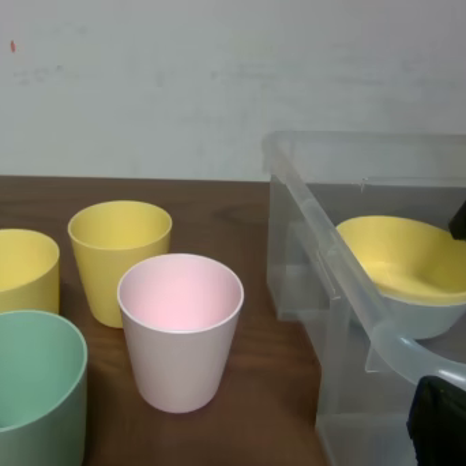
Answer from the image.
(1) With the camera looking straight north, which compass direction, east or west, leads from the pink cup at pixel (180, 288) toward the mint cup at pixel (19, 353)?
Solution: West.
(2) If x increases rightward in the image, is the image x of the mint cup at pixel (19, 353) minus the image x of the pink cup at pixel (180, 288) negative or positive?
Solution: Negative.
